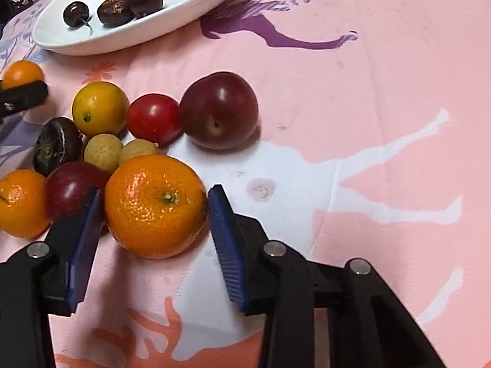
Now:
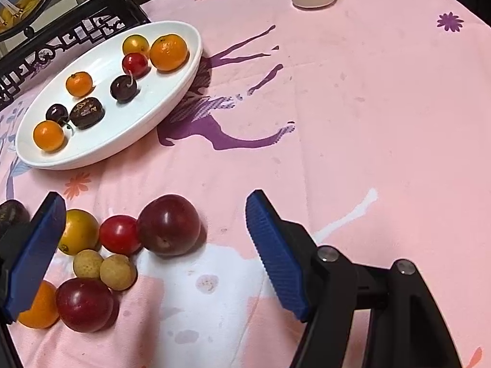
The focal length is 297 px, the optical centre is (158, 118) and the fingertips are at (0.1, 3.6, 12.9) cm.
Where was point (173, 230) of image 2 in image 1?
[229, 112]
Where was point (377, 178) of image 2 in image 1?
[447, 102]
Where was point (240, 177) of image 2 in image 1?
[299, 75]
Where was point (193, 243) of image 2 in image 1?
[247, 136]
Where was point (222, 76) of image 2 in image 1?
out of view
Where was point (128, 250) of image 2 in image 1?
[162, 137]
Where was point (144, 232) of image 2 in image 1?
[191, 110]
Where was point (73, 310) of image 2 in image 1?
[68, 210]
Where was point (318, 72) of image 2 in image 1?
out of view
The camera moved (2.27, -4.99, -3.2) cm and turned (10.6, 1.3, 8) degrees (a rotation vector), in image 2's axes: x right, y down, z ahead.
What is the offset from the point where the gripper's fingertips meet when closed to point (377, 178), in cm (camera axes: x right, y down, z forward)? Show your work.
Match in image 1: (447, 102)
Lens distortion: too large to triangulate
Depth by eye ≈ 14.5 cm
Right of the camera ≈ 13.8 cm
Down from the camera ≈ 3.8 cm
From the fingertips = (right, down, depth) - fingertips = (13.8, 3.8, 14.5) - (0.1, 3.6, 12.9) = (13.7, 0.2, 1.6) cm
Would closing now pinch that exact spot? no
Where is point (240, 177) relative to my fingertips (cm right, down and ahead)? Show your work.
Match in image 1: (299, 75)
Lens distortion: too large to triangulate
Depth by eye ≈ 20.4 cm
Right of the camera ≈ 5.9 cm
Down from the camera ≈ 4.2 cm
From the fingertips = (right, down, depth) - fingertips = (5.9, 4.2, 20.4) - (0.1, 3.6, 12.9) = (5.8, 0.6, 7.5) cm
Would closing now pinch that exact spot? no
